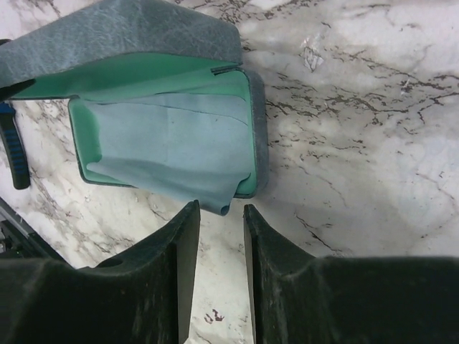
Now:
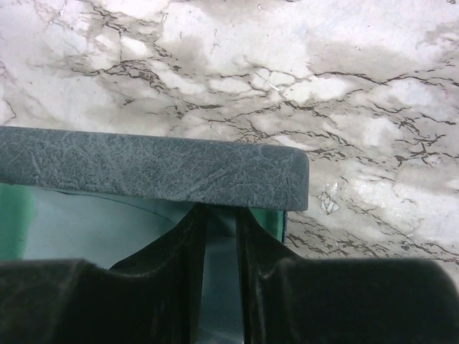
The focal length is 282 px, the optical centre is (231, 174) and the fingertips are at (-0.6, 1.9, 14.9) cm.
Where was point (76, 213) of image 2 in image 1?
[119, 119]
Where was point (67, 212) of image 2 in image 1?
[114, 119]
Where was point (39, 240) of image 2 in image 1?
[106, 143]
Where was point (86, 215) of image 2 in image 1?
[125, 119]
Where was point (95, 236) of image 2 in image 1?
[135, 134]
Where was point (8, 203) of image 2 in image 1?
[81, 119]
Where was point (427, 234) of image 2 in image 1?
[436, 65]
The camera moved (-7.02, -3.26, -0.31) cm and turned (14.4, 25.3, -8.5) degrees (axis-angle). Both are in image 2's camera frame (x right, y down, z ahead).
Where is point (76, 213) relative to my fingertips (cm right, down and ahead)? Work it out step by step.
Same point in image 1: (119, 119)
Lens distortion: small
Corrected for the turn = (119, 119) rotated by (-14.4, -25.3, 8.5) degrees = (-55, 153)
Disparity in x = -55 - 76 = -131 px
Pixels from centre = -55 - 231 = -286 px
Depth = (focal length · move right - pixels from centre · move ahead) / disparity = (282 · (-7.02) - (-286) · (-0.31)) / (-131) = (-1979.64 - 88.66) / (-131) = -2068.3 / (-131) = 15.8 cm
Right of the camera ≈ -8.8 cm
Down from the camera ≈ 2.3 cm
Offset = (right, down, depth) - fingertips = (-8.8, 2.3, 15.8) - (-0.6, 1.9, 14.9) = (-8.2, 0.4, 0.9) cm
Would the fingertips close on that exact spot? no
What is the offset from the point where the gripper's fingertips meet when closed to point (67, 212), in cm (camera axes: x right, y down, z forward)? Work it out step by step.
Same point in image 1: (114, 119)
Lens distortion: small
Corrected for the turn = (114, 119) rotated by (-14.4, -25.3, 8.5) degrees = (-63, 152)
Disparity in x = -63 - 67 = -130 px
Pixels from centre = -63 - 231 = -294 px
Depth = (focal length · move right - pixels from centre · move ahead) / disparity = (282 · (-7.02) - (-294) · (-0.31)) / (-130) = (-1979.64 - 91.14) / (-130) = -2070.78 / (-130) = 15.9 cm
Right of the camera ≈ -9.4 cm
Down from the camera ≈ 2.2 cm
Offset = (right, down, depth) - fingertips = (-9.4, 2.2, 15.9) - (-0.6, 1.9, 14.9) = (-8.8, 0.3, 1.0) cm
Would the fingertips close on that exact spot? no
